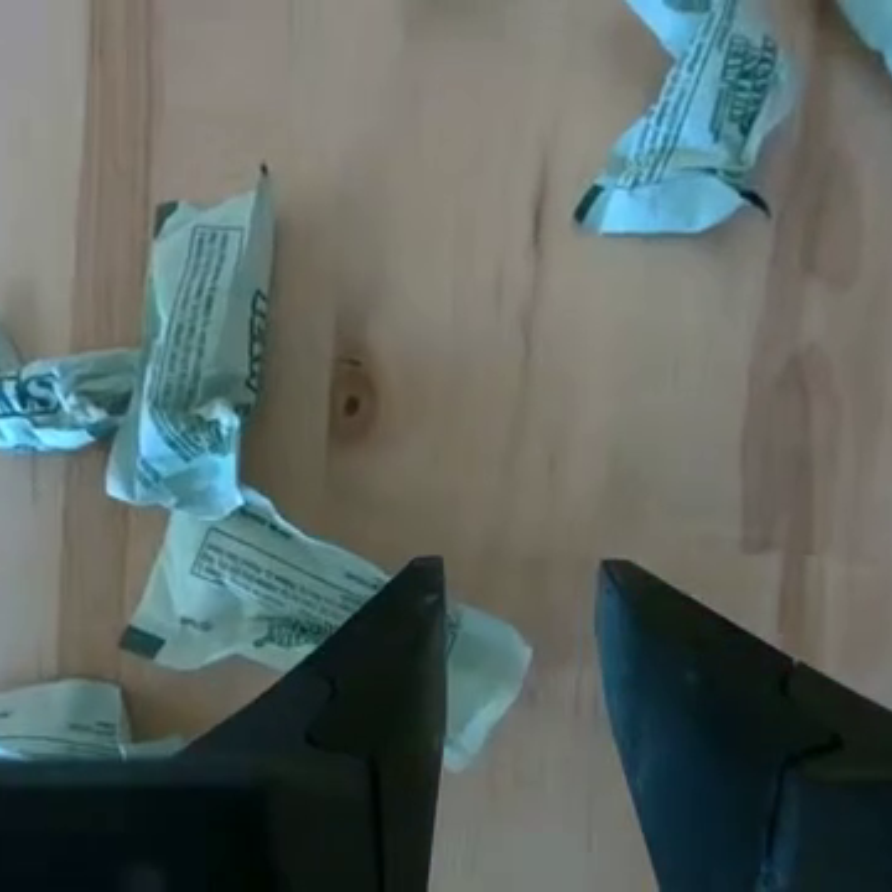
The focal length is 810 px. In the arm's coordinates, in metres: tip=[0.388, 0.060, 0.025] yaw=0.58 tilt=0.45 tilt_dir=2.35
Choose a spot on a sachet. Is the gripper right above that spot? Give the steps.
Sachet: at (481, 675)
Spot straight below the gripper: (525, 584)
Error right in the picture ≈ -0.007 m
Error up in the picture ≈ -0.014 m
Picture right, in the arm's axes = (cos(yaw), sin(yaw)) = (cos(0.58), sin(0.58)) = (0.836, 0.548)
Picture up, in the arm's axes = (-sin(yaw), cos(yaw)) = (-0.548, 0.836)
Move = error right × picture right + error up × picture up = -0.007 × (0.836, 0.548) + (-0.014) × (-0.548, 0.836) = (0.002, -0.016) m
New position = tip + move = (0.388, 0.060) + (0.002, -0.016) = (0.390, 0.044) m
Length of the move = √(0.002² + (-0.016)²) = 0.016 m
Lined up (within 0.02 m)? 0.016 < 0.02, so yes
